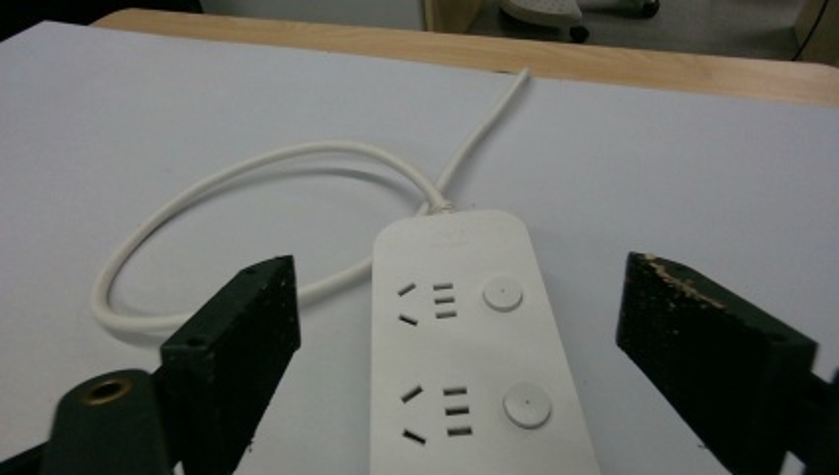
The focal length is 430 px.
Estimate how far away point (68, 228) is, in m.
0.257
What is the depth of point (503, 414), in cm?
13.3
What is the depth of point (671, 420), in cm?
15.5
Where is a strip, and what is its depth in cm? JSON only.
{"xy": [475, 396], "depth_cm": 13.8}
